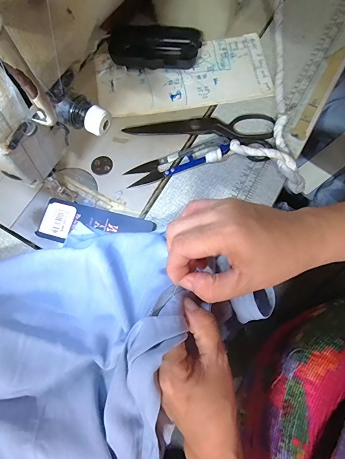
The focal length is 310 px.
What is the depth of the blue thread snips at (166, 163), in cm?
33.9
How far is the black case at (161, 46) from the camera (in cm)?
38.1
